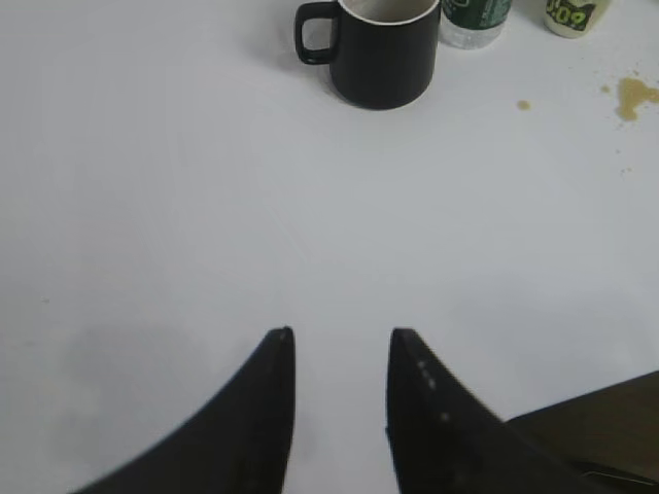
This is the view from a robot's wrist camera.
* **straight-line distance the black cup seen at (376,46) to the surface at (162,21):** 23 centimeters
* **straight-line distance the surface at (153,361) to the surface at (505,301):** 24 centimeters
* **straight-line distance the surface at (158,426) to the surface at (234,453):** 27 centimeters
